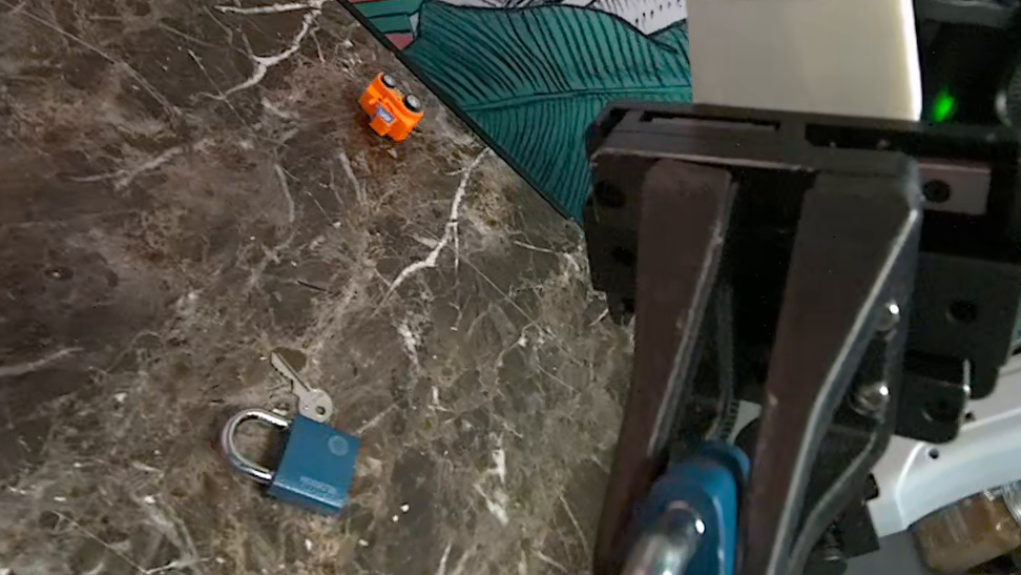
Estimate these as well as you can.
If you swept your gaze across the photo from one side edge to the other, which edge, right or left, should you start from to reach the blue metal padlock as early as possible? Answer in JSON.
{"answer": "left"}
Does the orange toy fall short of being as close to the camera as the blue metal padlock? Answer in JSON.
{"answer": "yes"}
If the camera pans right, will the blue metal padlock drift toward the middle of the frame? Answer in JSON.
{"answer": "no"}
